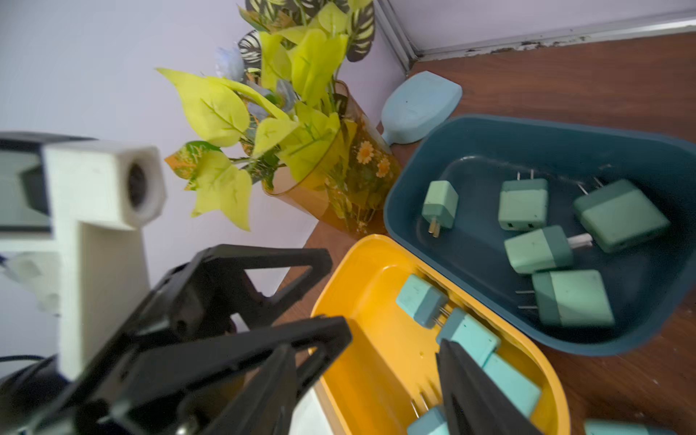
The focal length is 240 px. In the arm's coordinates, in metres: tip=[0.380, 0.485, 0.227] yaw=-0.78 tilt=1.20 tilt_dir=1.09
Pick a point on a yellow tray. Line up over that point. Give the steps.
Yellow tray: pixel (380, 375)
Going straight down, the gripper lands at: (493, 391)
Offset right in the picture ≈ -0.119 m
Offset up in the picture ≈ 0.018 m
Picture right, in the arm's axes = (cos(yaw), sin(yaw)) = (cos(-0.78), sin(-0.78)) = (0.711, -0.703)
Picture up, in the arm's axes = (-sin(yaw), cos(yaw)) = (0.703, 0.711)
Move = offset right × picture right + offset up × picture up = -0.119 × (0.711, -0.703) + 0.018 × (0.703, 0.711) = (-0.072, 0.096) m
New position = tip + move = (0.380, 0.485) + (-0.072, 0.096) = (0.308, 0.581) m
Distance to move = √((-0.072)² + 0.096²) = 0.120 m
Lined up already (within 0.02 m)? 0.120 ≥ 0.02, so no
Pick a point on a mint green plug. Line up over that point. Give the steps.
Mint green plug: pixel (617, 213)
Going straight down, the gripper lands at: (493, 391)
Offset right in the picture ≈ 0.137 m
Offset up in the picture ≈ 0.110 m
Picture right, in the arm's axes = (cos(yaw), sin(yaw)) = (cos(-0.78), sin(-0.78)) = (0.711, -0.703)
Picture up, in the arm's axes = (-sin(yaw), cos(yaw)) = (0.703, 0.711)
Move = offset right × picture right + offset up × picture up = 0.137 × (0.711, -0.703) + 0.110 × (0.703, 0.711) = (0.175, -0.018) m
New position = tip + move = (0.380, 0.485) + (0.175, -0.018) = (0.555, 0.467) m
Distance to move = √(0.175² + (-0.018)²) = 0.176 m
Lined up already (within 0.02 m)? 0.176 ≥ 0.02, so no
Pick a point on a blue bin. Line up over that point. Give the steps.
Blue bin: pixel (475, 153)
Going straight down, the gripper lands at: (493, 391)
Offset right in the picture ≈ 0.056 m, after correcting for the viewing angle (in raw pixels, the point is left of the landing spot)
Offset up in the picture ≈ 0.244 m
Picture right, in the arm's axes = (cos(yaw), sin(yaw)) = (cos(-0.78), sin(-0.78)) = (0.711, -0.703)
Picture up, in the arm's axes = (-sin(yaw), cos(yaw)) = (0.703, 0.711)
Move = offset right × picture right + offset up × picture up = 0.056 × (0.711, -0.703) + 0.244 × (0.703, 0.711) = (0.211, 0.134) m
New position = tip + move = (0.380, 0.485) + (0.211, 0.134) = (0.591, 0.619) m
Distance to move = √(0.211² + 0.134²) = 0.250 m
Lined up already (within 0.02 m)? 0.250 ≥ 0.02, so no
